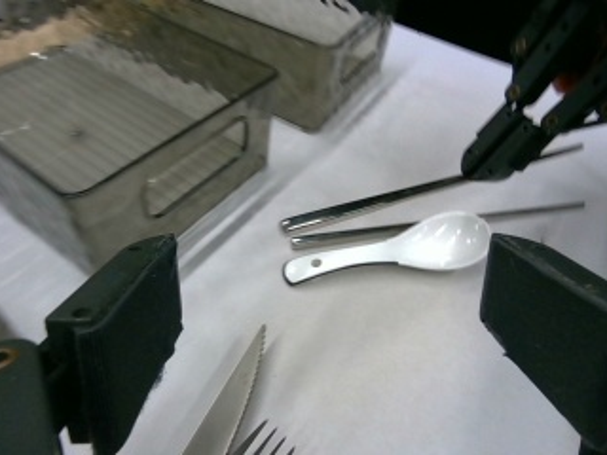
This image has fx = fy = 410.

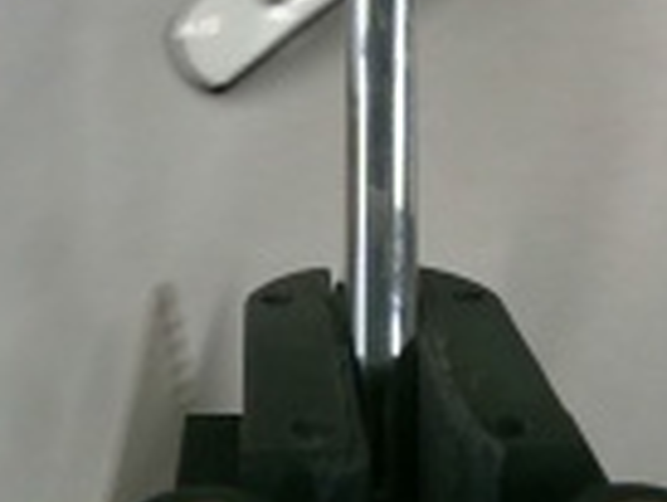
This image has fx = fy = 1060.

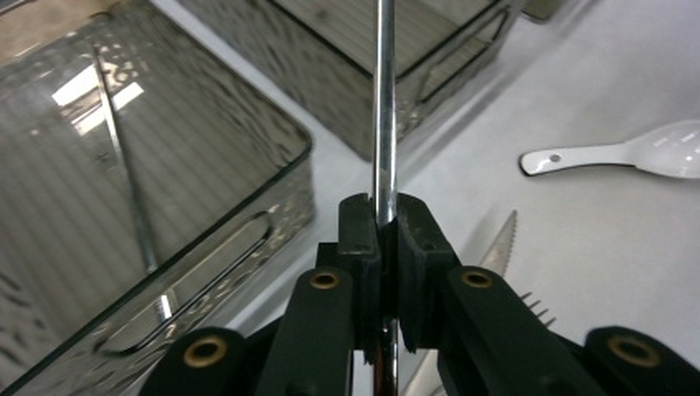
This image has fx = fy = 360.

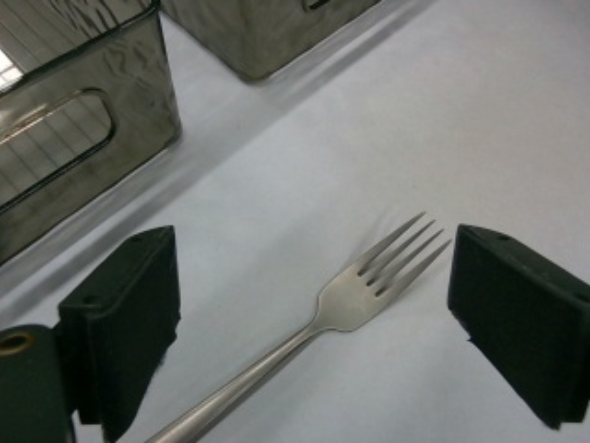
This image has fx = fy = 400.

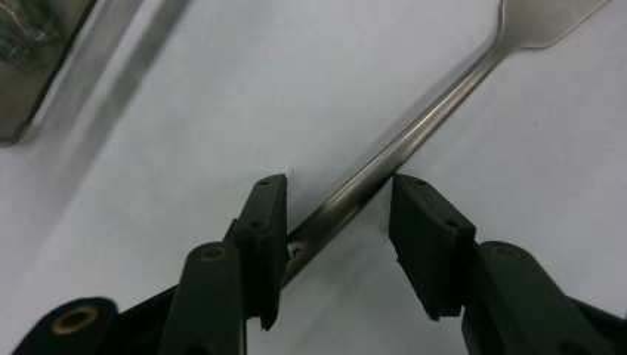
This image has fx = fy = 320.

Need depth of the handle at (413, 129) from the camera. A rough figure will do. 105 millimetres
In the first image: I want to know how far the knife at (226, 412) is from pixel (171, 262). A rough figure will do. 118 millimetres
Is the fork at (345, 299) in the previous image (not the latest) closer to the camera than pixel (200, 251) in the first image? yes
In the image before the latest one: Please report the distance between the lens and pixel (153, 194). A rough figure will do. 191 millimetres
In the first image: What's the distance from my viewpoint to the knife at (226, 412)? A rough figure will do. 183 millimetres
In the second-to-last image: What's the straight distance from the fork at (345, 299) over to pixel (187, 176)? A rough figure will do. 97 millimetres
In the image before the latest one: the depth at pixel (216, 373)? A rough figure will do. 160 millimetres
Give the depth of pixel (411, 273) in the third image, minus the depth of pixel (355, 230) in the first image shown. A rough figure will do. -200 millimetres
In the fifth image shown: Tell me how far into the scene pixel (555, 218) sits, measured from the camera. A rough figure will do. 107 millimetres
